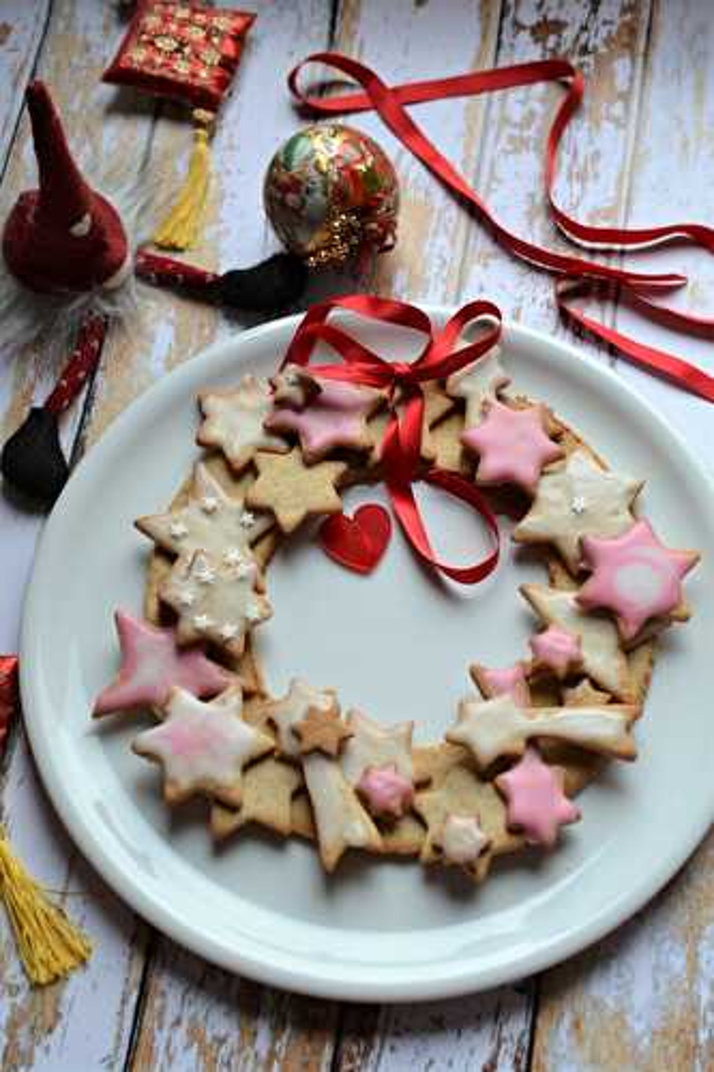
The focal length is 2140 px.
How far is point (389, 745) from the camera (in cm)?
90.5
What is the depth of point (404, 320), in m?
0.98
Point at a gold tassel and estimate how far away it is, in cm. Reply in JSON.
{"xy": [189, 191], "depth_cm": 105.3}
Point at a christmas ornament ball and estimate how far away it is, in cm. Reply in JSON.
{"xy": [333, 196], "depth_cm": 96.2}
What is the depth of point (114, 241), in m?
1.01
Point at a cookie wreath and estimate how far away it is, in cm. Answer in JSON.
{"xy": [309, 725], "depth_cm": 89.8}
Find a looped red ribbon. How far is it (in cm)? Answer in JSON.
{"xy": [408, 404], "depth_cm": 97.2}
